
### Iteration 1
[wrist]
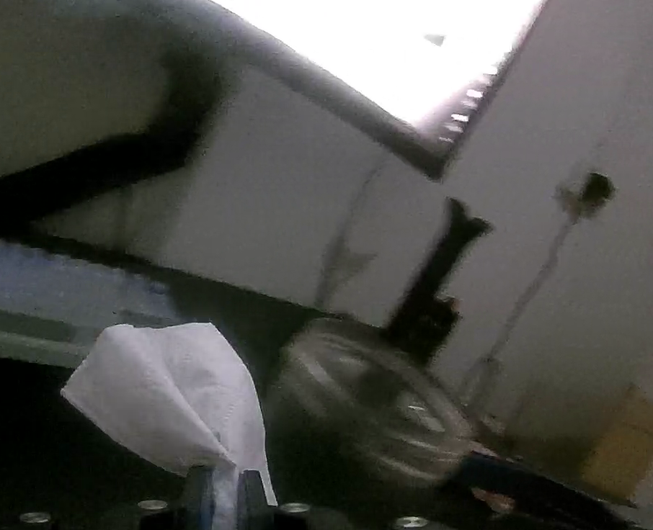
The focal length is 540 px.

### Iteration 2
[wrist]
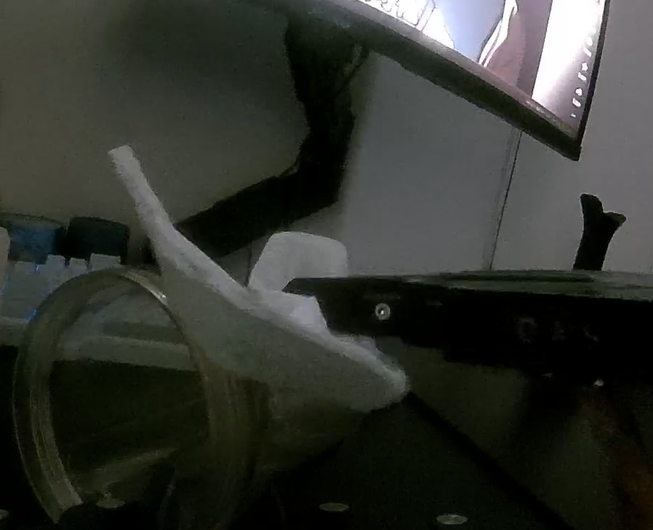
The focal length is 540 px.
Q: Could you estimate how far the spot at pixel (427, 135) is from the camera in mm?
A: 705 millimetres.
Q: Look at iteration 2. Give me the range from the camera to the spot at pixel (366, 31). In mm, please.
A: 354 millimetres.
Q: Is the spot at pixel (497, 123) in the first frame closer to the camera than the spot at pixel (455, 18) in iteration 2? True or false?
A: False.
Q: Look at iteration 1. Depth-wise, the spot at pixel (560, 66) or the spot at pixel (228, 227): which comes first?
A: The spot at pixel (228, 227).
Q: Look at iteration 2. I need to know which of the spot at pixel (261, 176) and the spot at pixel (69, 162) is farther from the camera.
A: The spot at pixel (261, 176).
